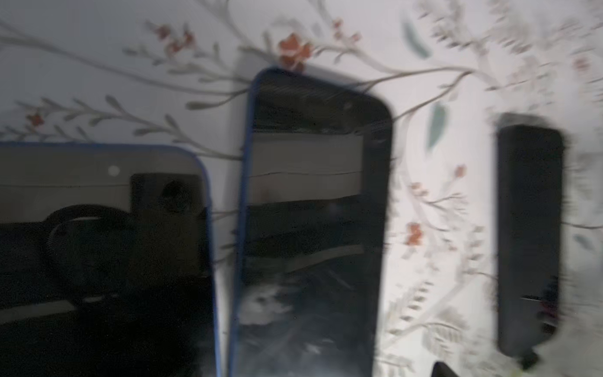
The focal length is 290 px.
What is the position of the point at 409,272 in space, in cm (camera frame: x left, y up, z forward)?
(-6.0, -4.4, 15.5)

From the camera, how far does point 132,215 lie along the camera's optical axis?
0.097 m

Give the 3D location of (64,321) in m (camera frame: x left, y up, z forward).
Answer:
(0.072, -0.038, 0.089)

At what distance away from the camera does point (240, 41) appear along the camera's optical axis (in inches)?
4.88

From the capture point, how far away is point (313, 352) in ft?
0.403

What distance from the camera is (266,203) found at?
0.116m

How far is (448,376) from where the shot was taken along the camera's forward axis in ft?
0.257

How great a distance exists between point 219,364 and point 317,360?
1.67 inches

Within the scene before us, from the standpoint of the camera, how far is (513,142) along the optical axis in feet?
0.609

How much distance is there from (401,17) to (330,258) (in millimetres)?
125

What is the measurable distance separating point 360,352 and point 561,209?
0.189 meters

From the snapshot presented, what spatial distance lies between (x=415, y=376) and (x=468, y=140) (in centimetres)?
13.5

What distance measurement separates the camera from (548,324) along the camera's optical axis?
19.8cm

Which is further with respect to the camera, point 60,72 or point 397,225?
point 397,225

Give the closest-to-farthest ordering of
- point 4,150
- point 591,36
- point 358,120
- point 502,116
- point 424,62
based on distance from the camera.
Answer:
1. point 4,150
2. point 358,120
3. point 424,62
4. point 502,116
5. point 591,36

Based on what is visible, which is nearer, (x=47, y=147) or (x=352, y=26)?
(x=47, y=147)

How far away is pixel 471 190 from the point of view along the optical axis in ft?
0.585

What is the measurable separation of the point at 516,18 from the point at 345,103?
0.535 ft

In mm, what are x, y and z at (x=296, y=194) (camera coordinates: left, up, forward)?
(2, -3, 122)

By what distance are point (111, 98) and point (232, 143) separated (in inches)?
1.65

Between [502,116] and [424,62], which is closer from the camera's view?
[424,62]

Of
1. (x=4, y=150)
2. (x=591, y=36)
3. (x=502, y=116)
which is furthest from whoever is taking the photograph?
(x=591, y=36)

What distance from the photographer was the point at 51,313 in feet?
0.288
